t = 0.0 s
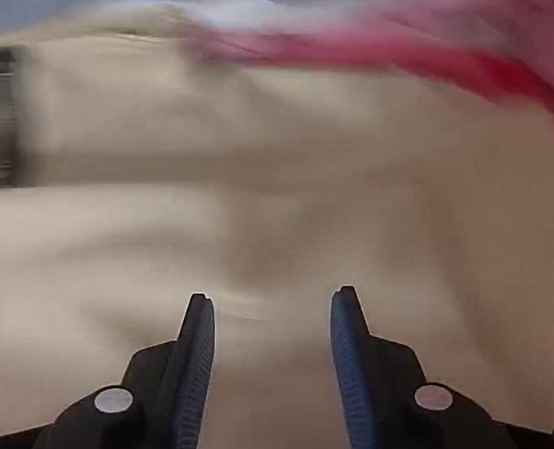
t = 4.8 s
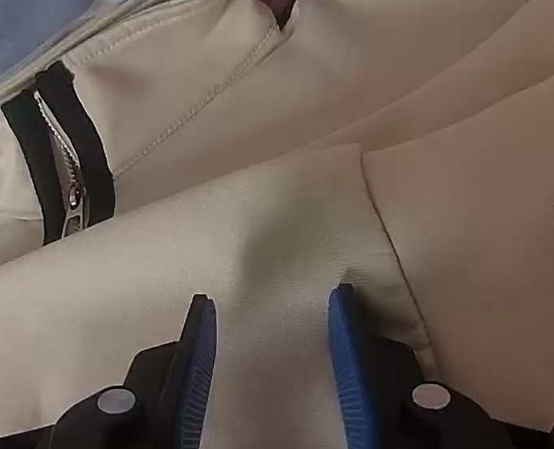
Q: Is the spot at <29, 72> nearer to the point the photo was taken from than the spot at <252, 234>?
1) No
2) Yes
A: 1
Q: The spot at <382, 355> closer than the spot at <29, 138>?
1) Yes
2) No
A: 1
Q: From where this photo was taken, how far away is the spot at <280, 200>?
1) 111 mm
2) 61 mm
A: 1
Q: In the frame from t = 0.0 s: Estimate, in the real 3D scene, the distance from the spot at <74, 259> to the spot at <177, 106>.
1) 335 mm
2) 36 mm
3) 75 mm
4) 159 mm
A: 3
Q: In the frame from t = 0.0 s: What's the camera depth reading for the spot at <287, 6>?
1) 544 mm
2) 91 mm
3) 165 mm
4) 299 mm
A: 3
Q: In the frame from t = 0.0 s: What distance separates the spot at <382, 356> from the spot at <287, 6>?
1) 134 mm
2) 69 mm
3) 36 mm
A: 1
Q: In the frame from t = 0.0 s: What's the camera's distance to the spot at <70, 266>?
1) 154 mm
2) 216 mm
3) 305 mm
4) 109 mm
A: 1
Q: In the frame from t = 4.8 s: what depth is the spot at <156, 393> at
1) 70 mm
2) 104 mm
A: 1
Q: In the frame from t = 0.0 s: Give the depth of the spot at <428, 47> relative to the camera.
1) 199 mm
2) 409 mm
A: 1
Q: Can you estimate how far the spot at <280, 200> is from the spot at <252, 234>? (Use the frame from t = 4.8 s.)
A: 10 mm.
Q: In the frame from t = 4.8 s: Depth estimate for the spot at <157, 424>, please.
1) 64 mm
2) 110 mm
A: 1
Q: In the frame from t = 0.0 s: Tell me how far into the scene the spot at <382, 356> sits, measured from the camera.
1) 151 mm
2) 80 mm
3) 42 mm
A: 2
